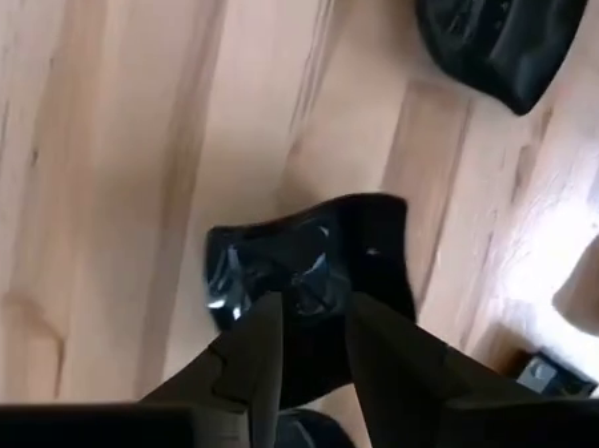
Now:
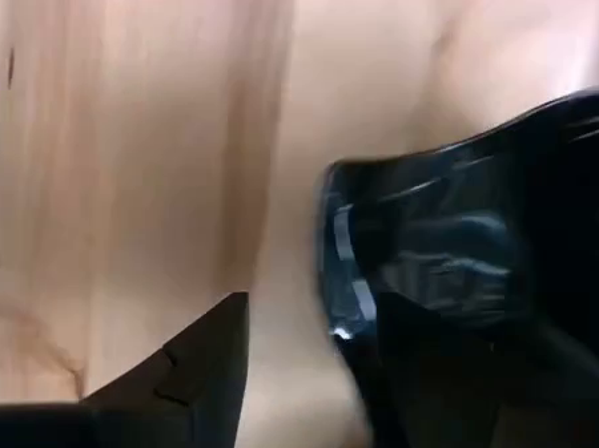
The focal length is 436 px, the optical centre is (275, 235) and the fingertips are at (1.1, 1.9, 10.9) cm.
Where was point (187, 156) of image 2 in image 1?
[138, 206]
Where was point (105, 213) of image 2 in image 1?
[86, 238]
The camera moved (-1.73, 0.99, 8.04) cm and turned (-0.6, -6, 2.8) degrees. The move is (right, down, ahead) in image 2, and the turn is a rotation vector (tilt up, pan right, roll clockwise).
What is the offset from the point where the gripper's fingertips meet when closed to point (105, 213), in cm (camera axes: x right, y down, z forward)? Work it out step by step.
In image 1: (86, 238)
Lens distortion: small
Without the rotation = (86, 238) rotated by (0.6, 6, -2.8) degrees = (138, 241)
Disparity in x = 138 − 105 = 33 px
Pixels from centre = 138 − 275 = -137 px
Depth = (focal length × move right − pixels from centre × move ahead) / disparity = (436 × (-1.73) − (-137) × 8.04) / 33 = (-754.28 − (-1101.48)) / 33 = 347.2 / 33 = 10.5 cm
Right of the camera = (x − centre x) × depth / focal length = (105 − 275) × 10.5 / 436 = -4.1 cm
Down from the camera = (y − centre y) × depth / focal length = (213 − 235) × 10.5 / 436 = -0.5 cm
From the fingertips = (right, down, depth) − fingertips = (-4.1, -0.5, 10.5) − (1.1, 1.9, 10.9) = (-5.2, -2.4, -0.4) cm
Between the fingers? no
